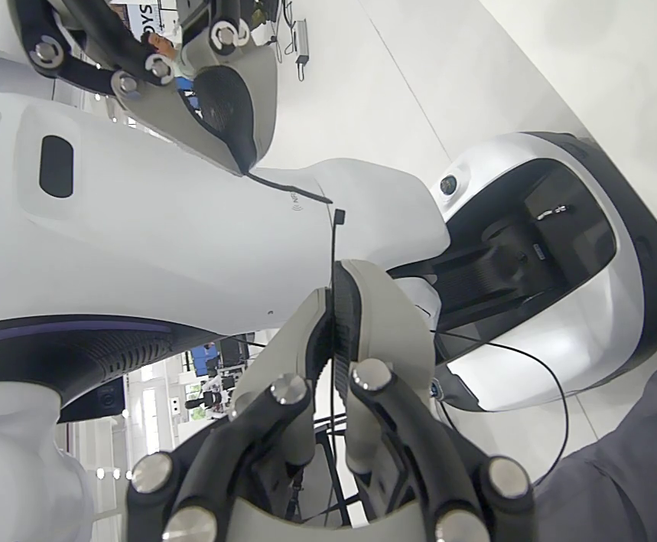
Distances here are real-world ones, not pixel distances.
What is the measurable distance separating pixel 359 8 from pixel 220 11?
7.072 ft

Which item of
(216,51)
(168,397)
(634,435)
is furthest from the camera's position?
(168,397)

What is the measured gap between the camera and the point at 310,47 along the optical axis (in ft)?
7.885

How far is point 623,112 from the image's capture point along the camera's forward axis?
0.264m

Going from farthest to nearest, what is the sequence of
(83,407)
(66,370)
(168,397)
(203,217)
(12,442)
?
1. (168,397)
2. (83,407)
3. (203,217)
4. (66,370)
5. (12,442)

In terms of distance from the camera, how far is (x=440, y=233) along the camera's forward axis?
0.512 m

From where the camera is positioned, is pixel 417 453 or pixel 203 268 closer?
pixel 417 453

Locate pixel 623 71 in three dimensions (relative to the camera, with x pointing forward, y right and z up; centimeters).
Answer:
(26.0, 21.1, 14.2)

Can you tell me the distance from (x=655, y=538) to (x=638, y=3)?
1.790ft

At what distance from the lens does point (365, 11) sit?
1832 millimetres

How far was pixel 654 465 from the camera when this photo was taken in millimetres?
436

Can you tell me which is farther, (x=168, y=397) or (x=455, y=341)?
(x=168, y=397)

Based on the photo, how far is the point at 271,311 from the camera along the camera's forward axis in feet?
1.354

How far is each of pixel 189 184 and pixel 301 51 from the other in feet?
8.394

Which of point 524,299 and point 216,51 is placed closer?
point 216,51

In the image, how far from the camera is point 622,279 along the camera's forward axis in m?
0.589

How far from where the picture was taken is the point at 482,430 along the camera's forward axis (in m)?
1.318

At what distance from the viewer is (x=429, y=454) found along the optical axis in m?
0.069

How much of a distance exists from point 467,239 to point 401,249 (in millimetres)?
543

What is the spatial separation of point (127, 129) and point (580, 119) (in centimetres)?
40.7

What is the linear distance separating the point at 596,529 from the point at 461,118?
50.05 inches

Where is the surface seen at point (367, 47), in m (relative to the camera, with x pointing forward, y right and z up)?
(1.841, 0.200, 1.109)

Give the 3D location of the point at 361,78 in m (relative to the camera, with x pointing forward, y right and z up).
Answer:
(1.908, 0.176, 0.986)
